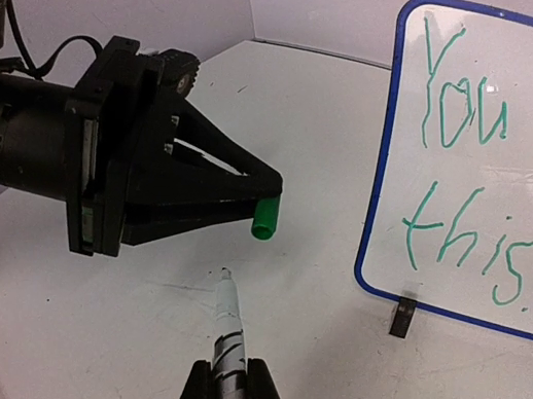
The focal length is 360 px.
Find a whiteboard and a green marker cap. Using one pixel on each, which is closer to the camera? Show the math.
Whiteboard: at (466, 231), depth ≈ 19.7 cm
Green marker cap: at (264, 223), depth ≈ 16.9 cm
Compare the depths: 16.9 < 19.7
Closer to the camera: green marker cap
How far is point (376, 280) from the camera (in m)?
0.246
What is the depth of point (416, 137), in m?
0.196
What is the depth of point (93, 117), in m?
0.119
